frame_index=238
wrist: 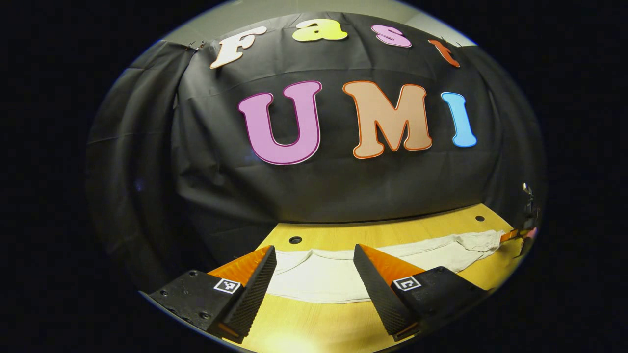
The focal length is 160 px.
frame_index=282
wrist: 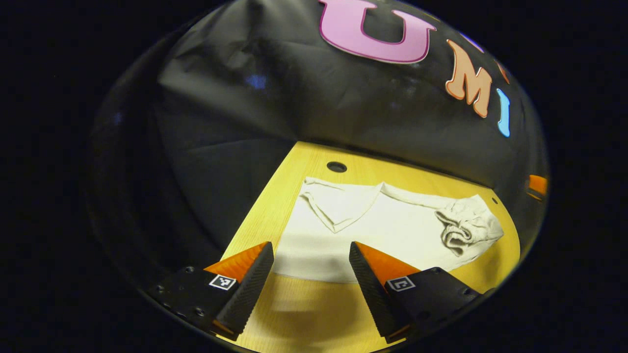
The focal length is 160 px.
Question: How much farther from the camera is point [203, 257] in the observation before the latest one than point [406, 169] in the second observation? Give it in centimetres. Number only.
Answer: 15.9

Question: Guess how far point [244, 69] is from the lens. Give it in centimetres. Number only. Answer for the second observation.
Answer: 28.5

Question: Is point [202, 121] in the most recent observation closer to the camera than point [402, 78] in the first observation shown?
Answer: Yep

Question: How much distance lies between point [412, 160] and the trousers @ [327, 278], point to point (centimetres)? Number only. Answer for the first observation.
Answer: 54.2

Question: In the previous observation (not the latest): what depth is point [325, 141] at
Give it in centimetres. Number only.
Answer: 51.2

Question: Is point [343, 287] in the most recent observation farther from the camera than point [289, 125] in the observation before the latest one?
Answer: Nope

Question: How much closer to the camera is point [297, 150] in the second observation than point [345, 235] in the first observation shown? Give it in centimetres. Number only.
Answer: 13.5

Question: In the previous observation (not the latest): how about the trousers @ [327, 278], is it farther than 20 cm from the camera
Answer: Yep

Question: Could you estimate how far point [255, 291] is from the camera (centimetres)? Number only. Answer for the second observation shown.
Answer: 8.1

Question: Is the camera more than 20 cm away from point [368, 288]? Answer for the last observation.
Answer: Nope

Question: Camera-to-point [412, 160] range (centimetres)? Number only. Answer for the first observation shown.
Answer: 50.5

